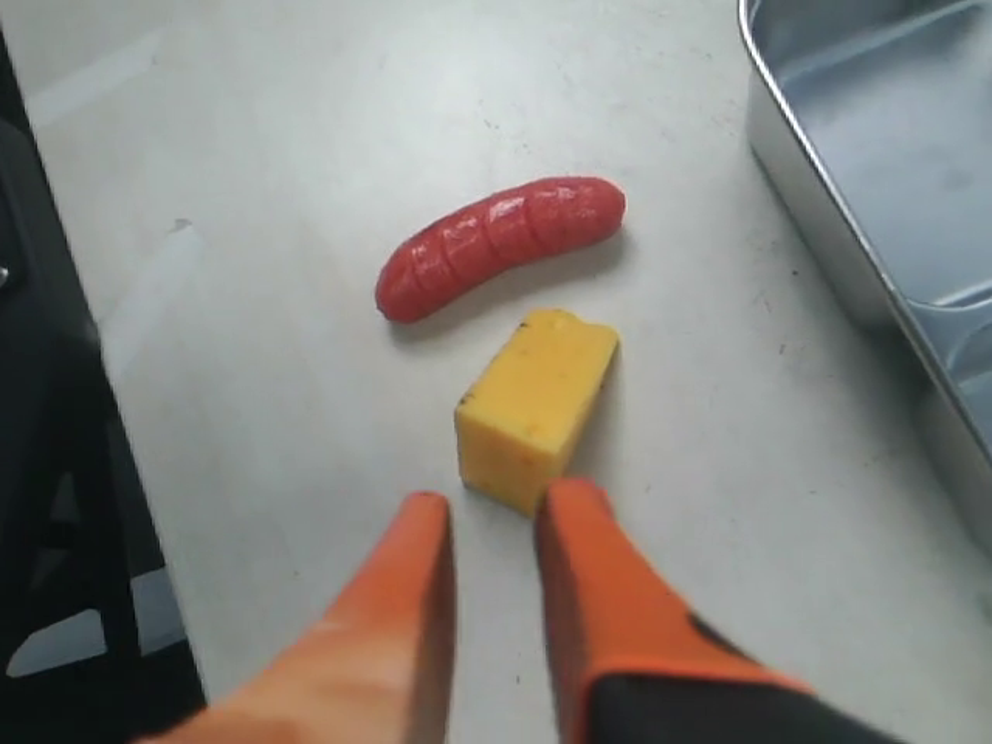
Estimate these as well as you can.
[request] Does the red sausage at (499,245) measure less than 0.5 inches from side to side?
Options: No | Yes
[reply] No
[request] how big is the red sausage at (499,245) lengthwise
Options: 16.5 inches | 7.9 inches | 3.8 inches
[reply] 3.8 inches
[request] distance camera the yellow cheese at (537,408)
Options: 9.1 inches | 4.6 inches
[reply] 9.1 inches
[request] How far into the scene is the red sausage at (499,245), counting from the camera?
Options: 6.4 inches | 18.5 inches | 10.8 inches | 31.4 inches
[reply] 10.8 inches
